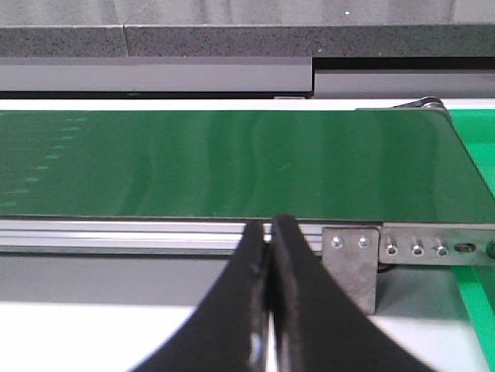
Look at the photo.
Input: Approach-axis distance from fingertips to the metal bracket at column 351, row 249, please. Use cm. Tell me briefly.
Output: 15.5 cm or so.
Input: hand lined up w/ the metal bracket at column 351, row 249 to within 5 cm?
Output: no
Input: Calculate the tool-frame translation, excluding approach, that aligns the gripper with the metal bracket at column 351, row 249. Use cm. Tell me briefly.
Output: You'd move 4.7 cm to the right and 10.5 cm down.
